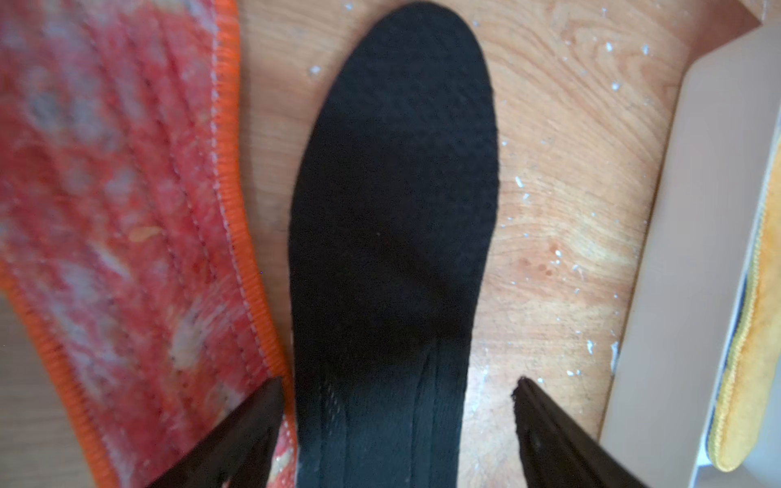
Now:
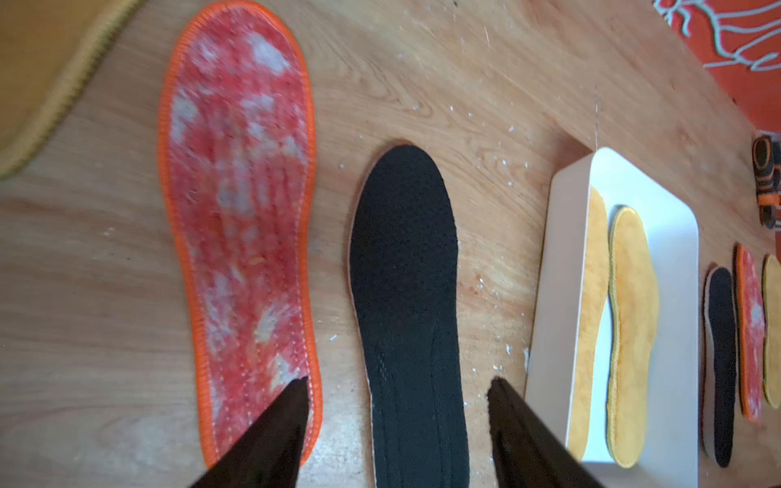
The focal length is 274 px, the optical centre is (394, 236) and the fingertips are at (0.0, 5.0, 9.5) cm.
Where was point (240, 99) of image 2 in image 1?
out of view
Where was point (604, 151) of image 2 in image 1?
out of view
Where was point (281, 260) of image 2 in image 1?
[196, 228]
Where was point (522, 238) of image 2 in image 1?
[625, 181]
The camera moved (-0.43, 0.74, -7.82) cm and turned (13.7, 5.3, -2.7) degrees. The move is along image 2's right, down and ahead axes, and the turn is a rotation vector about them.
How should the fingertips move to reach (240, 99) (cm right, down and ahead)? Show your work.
In image 1: out of view, so can't triangulate
Estimated depth ≈ 14.8 cm
Right of the camera ≈ -8.4 cm
Down from the camera ≈ -6.9 cm
Offset = (right, down, depth) - fingertips = (-8.4, -6.9, 14.8) - (0.0, 5.0, 9.5) = (-8.4, -11.9, 5.3) cm
Would closing now pinch that exact spot? no
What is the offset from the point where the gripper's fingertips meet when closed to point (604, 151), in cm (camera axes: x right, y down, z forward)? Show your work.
In image 1: out of view, so can't triangulate
Estimated depth ≈ 23.2 cm
Right of the camera ≈ 17.8 cm
Down from the camera ≈ -6.8 cm
Offset = (right, down, depth) - fingertips = (17.8, -6.8, 23.2) - (0.0, 5.0, 9.5) = (17.8, -11.8, 13.7) cm
Would closing now pinch that exact spot? no
